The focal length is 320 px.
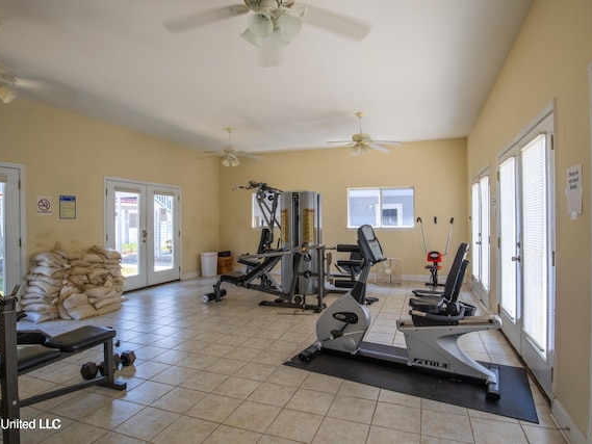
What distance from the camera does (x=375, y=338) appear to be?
368 centimetres

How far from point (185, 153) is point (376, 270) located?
5.14 meters

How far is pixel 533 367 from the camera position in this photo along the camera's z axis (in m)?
2.66

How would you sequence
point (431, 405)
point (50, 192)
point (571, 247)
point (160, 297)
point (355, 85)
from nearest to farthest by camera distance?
point (571, 247) < point (431, 405) < point (355, 85) < point (50, 192) < point (160, 297)

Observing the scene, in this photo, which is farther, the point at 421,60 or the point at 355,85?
the point at 355,85

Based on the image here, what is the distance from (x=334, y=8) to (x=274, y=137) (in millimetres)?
4073

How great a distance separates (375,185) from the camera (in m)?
7.27

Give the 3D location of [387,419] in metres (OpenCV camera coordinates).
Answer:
(0.63, 1.35, 2.16)

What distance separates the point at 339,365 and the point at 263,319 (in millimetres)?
1727

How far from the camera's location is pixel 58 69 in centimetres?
363

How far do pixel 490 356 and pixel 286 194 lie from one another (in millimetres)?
3829

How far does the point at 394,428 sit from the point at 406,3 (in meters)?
3.16

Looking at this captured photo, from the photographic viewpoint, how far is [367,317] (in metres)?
3.02

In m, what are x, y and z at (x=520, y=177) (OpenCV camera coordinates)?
(2.11, -0.42, 2.93)

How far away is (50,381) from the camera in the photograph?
9.23ft

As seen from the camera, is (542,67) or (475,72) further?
(475,72)

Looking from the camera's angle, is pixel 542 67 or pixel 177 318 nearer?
pixel 542 67

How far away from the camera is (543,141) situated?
7.81 ft

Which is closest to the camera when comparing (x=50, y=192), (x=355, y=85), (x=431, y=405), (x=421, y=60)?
(x=431, y=405)

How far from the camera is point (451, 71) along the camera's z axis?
3685 millimetres

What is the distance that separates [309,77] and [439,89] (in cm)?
180

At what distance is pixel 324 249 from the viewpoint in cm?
518

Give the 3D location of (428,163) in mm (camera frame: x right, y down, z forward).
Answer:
(2896, -1274, 6896)
